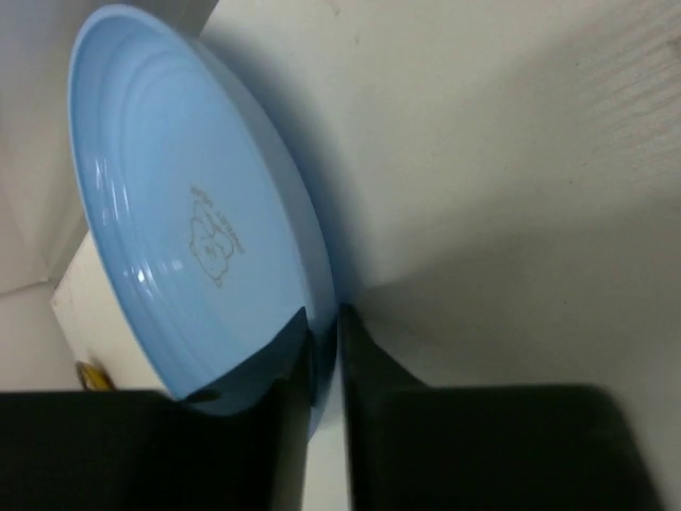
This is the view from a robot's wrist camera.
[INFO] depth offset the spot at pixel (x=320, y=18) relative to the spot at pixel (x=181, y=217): -8.5cm
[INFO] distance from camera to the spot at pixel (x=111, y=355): 49.9cm
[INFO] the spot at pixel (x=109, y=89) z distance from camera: 20.0cm
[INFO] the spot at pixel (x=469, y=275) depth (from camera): 11.3cm
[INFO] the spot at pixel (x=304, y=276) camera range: 12.8cm
